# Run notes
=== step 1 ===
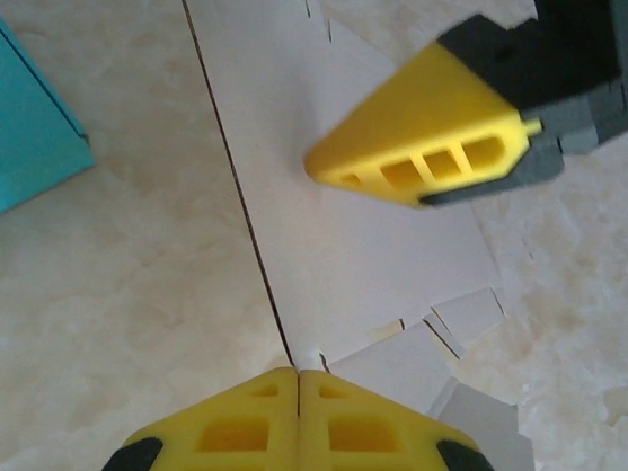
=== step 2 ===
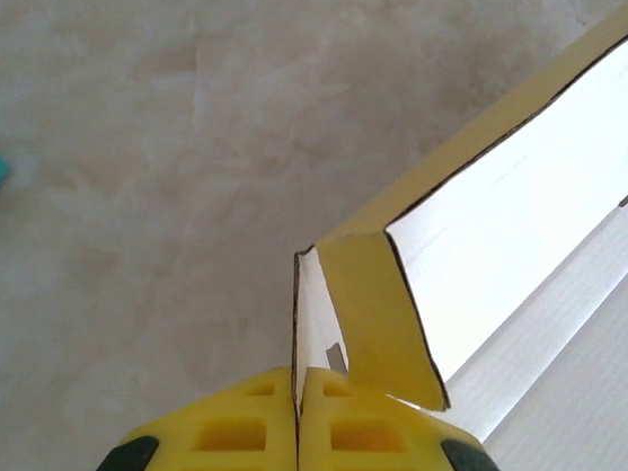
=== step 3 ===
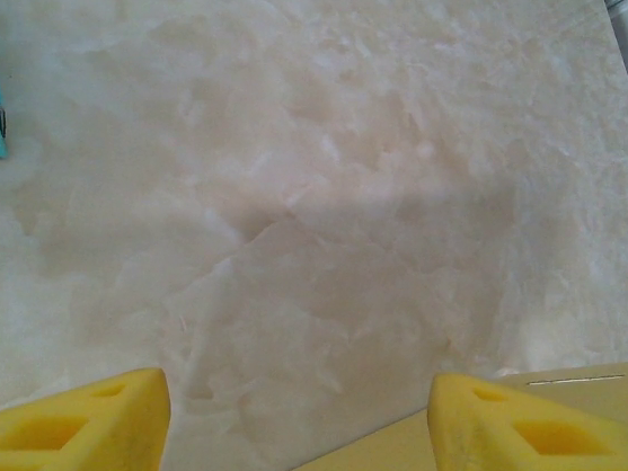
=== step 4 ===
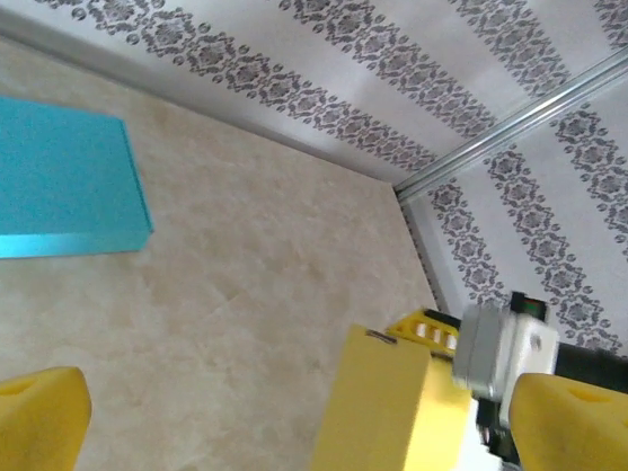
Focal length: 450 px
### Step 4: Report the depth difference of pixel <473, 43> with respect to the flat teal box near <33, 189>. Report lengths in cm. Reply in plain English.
Close to 30.9 centimeters.

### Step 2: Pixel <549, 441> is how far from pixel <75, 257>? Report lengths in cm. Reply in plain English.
Roughly 23.0 centimeters.

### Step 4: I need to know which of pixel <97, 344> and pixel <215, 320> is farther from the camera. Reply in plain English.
Pixel <215, 320> sits farther back.

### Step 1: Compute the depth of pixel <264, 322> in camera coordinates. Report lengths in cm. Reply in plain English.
The depth is 30.6 centimeters.

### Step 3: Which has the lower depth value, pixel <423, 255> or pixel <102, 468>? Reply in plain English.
That's pixel <102, 468>.

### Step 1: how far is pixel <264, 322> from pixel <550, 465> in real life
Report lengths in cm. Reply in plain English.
It comes to 25.3 centimeters.

